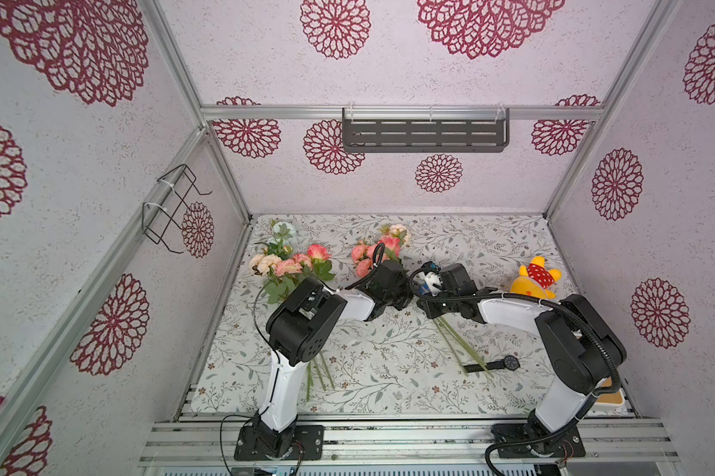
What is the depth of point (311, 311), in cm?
60.6
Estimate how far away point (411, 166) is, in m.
1.124
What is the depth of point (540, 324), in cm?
51.1
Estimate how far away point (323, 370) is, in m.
0.867
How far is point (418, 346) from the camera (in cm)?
91.1
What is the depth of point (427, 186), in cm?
119.6
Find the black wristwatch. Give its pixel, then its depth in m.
(511, 362), 0.872 m
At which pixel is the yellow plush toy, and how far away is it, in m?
(535, 280), 0.971 m
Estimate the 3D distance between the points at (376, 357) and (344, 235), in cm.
46.8
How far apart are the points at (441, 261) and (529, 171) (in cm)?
45.2
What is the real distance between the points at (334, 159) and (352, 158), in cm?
6.1
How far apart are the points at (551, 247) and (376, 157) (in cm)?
69.6
